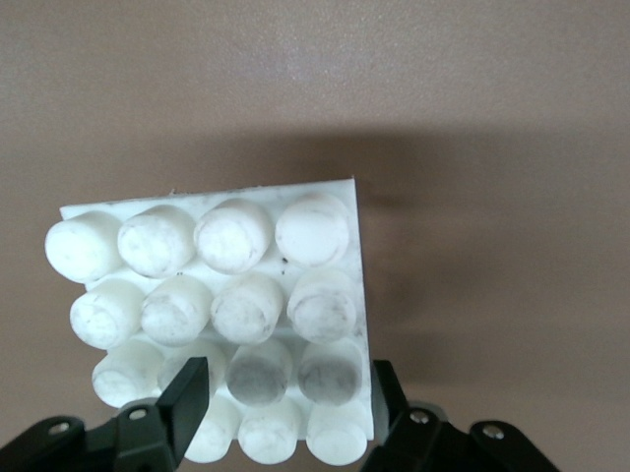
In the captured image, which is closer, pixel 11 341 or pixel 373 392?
pixel 373 392

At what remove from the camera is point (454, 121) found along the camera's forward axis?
137mm

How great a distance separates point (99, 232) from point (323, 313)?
8.9cm

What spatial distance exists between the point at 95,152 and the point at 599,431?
9.89 inches

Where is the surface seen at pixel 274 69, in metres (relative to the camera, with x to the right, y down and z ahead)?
(-0.016, -0.062, 0.139)

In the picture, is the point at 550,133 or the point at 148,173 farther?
the point at 148,173

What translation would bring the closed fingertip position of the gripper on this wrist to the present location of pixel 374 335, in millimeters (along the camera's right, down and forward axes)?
(36, -16, 5)

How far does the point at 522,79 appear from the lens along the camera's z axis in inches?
5.11

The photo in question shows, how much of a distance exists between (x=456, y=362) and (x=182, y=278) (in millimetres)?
122

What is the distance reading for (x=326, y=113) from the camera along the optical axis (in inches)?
5.58

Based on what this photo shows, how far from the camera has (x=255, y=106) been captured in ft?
0.474

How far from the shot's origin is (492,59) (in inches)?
5.08

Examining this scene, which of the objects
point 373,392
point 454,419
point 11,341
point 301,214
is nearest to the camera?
point 301,214

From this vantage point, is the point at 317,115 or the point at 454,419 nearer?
the point at 317,115

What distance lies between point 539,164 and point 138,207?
15.3 cm

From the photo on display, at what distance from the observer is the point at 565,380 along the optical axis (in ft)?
0.535

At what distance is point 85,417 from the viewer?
20.8 centimetres

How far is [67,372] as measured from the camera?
0.200 m

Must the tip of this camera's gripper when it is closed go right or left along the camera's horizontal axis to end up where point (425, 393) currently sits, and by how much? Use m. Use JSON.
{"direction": "right", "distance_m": 0.061}

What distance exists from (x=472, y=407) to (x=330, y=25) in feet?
0.562

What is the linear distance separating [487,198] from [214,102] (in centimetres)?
11.1

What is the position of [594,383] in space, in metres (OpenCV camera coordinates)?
(0.119, 0.063, 0.162)

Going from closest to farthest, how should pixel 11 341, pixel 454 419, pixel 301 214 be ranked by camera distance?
pixel 301 214 → pixel 454 419 → pixel 11 341

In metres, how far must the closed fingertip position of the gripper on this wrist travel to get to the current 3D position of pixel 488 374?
0.086

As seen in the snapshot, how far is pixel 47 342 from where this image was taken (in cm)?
19.5

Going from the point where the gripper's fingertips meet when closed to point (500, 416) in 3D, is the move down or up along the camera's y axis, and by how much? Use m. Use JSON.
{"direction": "down", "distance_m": 0.022}

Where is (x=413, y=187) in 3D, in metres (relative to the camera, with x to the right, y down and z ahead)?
(0.037, -0.019, 0.147)
